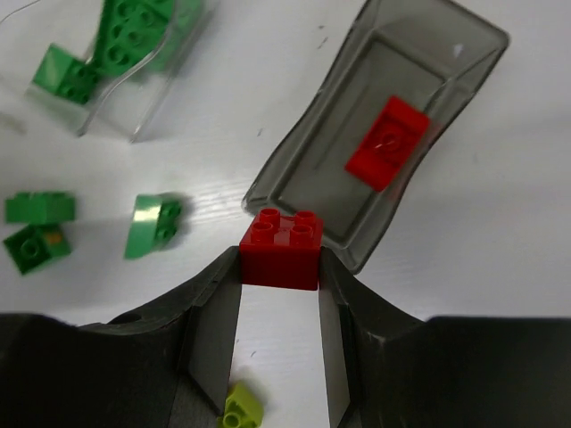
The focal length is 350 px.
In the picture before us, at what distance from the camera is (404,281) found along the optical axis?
0.870 feet

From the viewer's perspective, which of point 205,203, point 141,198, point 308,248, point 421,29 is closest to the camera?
point 308,248

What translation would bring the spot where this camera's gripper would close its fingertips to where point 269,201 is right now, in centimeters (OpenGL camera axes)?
(-1.2, 2.7, -11.1)

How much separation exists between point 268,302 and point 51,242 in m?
0.172

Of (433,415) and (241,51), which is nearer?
(433,415)

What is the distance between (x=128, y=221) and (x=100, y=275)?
5.1 cm

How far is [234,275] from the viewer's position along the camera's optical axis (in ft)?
0.412

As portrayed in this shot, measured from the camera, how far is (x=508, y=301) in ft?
0.855

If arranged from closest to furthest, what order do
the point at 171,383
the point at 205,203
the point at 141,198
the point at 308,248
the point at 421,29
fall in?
1. the point at 171,383
2. the point at 308,248
3. the point at 421,29
4. the point at 141,198
5. the point at 205,203

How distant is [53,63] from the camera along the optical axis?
240 mm

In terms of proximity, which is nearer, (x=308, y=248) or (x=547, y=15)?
(x=308, y=248)

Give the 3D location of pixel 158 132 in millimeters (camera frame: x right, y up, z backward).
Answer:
(-105, 62, -272)

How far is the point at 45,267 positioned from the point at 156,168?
126 millimetres

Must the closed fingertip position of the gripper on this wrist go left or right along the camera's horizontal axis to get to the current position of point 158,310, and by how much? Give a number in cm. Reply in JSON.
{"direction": "left", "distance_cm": 2.5}

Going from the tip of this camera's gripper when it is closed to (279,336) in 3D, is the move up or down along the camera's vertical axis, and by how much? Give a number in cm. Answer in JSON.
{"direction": "down", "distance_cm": 7.9}

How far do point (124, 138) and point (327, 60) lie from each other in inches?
6.64

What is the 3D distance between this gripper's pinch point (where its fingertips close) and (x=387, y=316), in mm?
77

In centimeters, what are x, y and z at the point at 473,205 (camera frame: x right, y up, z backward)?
(13.3, 0.4, -25.8)

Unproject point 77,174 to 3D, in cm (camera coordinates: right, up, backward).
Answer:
(-17.4, 3.0, -27.9)

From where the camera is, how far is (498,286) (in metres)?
0.260

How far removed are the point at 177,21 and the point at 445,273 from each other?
0.262m

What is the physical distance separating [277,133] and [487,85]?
0.518 feet

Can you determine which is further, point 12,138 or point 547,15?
point 12,138

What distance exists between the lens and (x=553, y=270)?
257 millimetres

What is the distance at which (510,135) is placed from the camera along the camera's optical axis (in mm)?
254

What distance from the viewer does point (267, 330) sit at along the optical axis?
0.275 meters

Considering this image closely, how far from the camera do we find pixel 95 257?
0.923 ft
